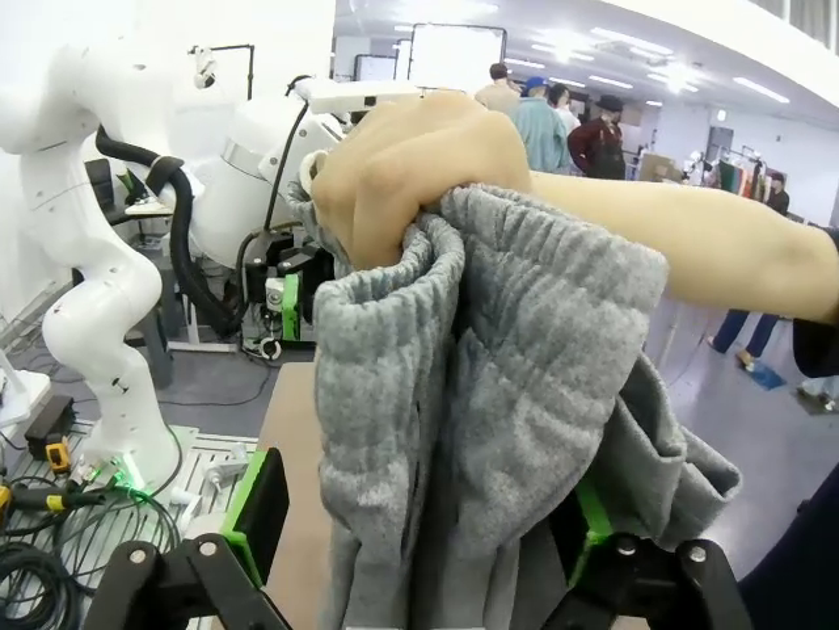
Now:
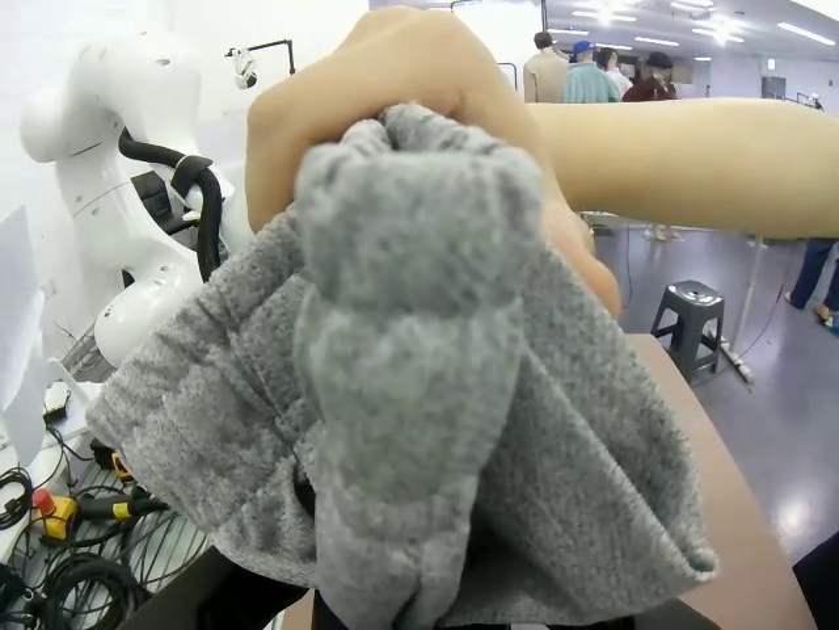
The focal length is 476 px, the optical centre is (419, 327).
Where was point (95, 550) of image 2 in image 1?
[28, 540]
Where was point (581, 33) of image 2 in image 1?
[536, 66]
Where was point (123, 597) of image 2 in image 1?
[56, 589]
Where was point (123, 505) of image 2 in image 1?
[57, 498]
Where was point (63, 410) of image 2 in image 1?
[1, 396]
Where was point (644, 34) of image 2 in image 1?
[599, 74]
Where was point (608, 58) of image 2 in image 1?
[560, 95]
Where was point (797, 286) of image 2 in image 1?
[721, 332]
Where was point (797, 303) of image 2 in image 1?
[719, 348]
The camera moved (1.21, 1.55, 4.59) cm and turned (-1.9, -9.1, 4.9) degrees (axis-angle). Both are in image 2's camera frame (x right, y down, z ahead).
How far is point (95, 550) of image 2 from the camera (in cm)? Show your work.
Match in image 1: (28, 540)
Lens distortion: too large to triangulate
Depth ≈ 60.8 cm
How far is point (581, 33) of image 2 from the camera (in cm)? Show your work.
Match in image 1: (536, 66)
Lens distortion: too large to triangulate
Depth ≈ 450.6 cm
